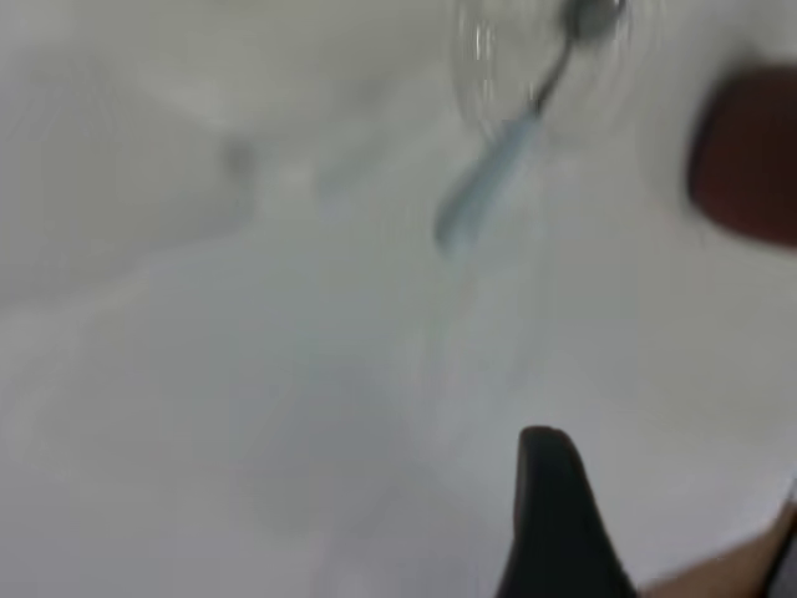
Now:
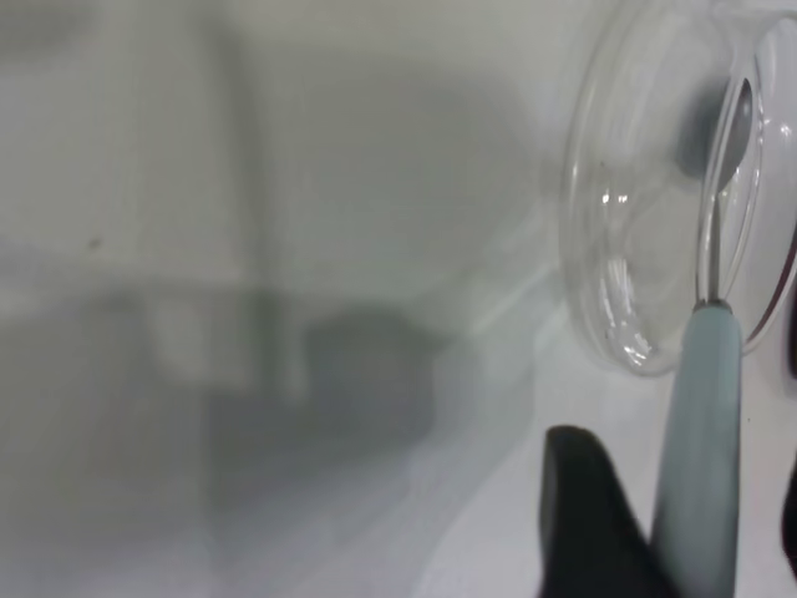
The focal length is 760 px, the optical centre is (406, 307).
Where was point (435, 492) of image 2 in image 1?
[360, 215]
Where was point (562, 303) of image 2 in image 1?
[458, 111]
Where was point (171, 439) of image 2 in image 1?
[204, 138]
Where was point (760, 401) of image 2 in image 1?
[649, 224]
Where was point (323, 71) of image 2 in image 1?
out of view
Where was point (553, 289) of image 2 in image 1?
[451, 101]
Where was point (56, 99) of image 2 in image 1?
out of view
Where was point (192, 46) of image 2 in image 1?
out of view
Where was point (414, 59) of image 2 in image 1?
out of view
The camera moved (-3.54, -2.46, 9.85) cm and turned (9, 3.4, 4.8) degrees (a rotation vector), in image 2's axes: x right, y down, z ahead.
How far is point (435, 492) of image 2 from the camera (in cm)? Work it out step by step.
In image 1: (360, 215)
Lens distortion: small
Without the rotation = (360, 215) rotated by (-9, -3.4, -4.8) degrees = (312, 341)
Disparity in y = 341 − 492 = -151 px
Pixels from centre = 341 − 307 = 34 px
Depth = (focal length × move down − pixels from centre × move ahead) / disparity = (760 × (-2.46) − 34 × 9.85) / (-151) = (-1869.6 − 334.9) / (-151) = -2204.5 / (-151) = 14.6 cm
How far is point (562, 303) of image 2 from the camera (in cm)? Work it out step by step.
In image 1: (458, 111)
Lens distortion: small
Without the rotation = (458, 111) rotated by (-9, -3.4, -4.8) degrees = (401, 233)
Disparity in x = 401 − 562 = -161 px
Pixels from centre = 401 − 406 = -5 px
Depth = (focal length × move right − pixels from centre × move ahead) / disparity = (760 × (-3.54) − (-5) × 9.85) / (-161) = (-2690.4 − (-49.25)) / (-161) = -2641.15 / (-161) = 16.4 cm
